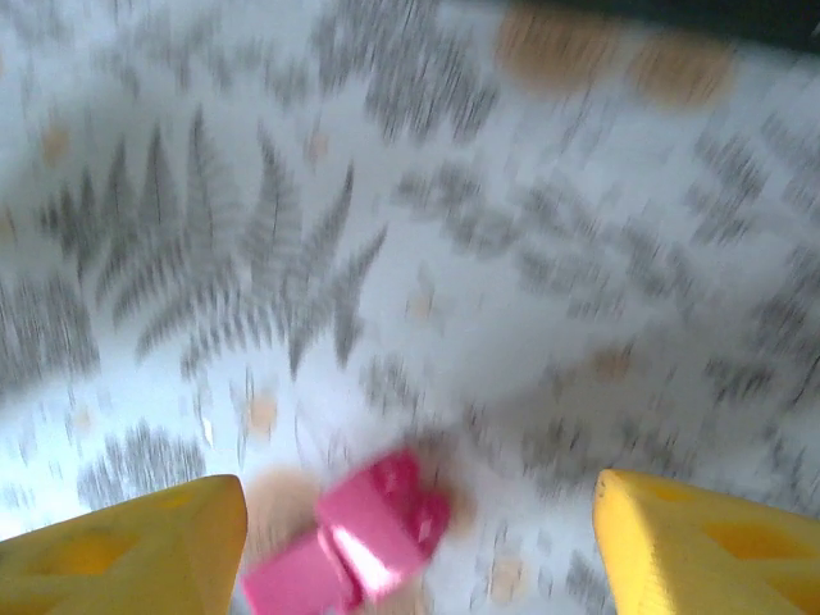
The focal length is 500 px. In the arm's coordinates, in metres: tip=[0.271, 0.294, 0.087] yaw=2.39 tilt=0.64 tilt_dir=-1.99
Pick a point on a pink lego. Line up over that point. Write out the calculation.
Pink lego: pixel (382, 525)
Where the gripper would land: (469, 451)
Offset right in the picture ≈ -0.020 m
Offset up in the picture ≈ -0.016 m
Picture right, in the arm's axes = (cos(yaw), sin(yaw)) = (cos(2.39), sin(2.39)) = (-0.731, 0.683)
Picture up, in the arm's axes = (-sin(yaw), cos(yaw)) = (-0.683, -0.731)
Move = offset right × picture right + offset up × picture up = -0.020 × (-0.731, 0.683) + (-0.016) × (-0.683, -0.731) = (0.026, -0.002) m
Goal = tip + move = (0.271, 0.294) + (0.026, -0.002) = (0.297, 0.292) m
Distance to move = √(0.026² + (-0.002)²) = 0.026 m
Lined up before moving (within 0.02 m)? 0.026 ≥ 0.02, so no
